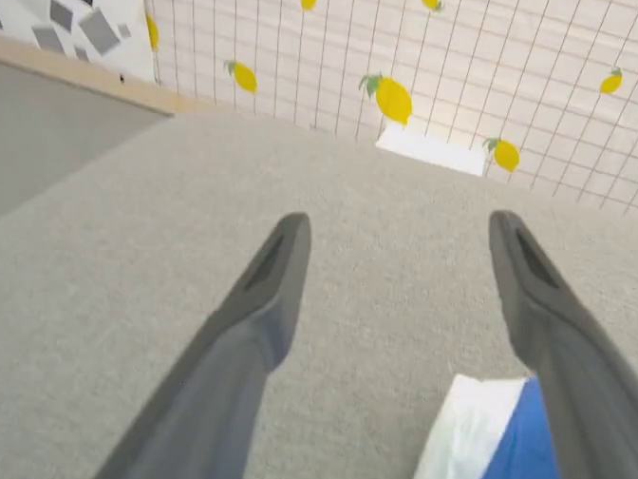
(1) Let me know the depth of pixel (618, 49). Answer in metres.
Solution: 0.700
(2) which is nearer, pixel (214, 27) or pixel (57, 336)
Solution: pixel (57, 336)
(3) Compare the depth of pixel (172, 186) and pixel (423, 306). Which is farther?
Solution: pixel (172, 186)
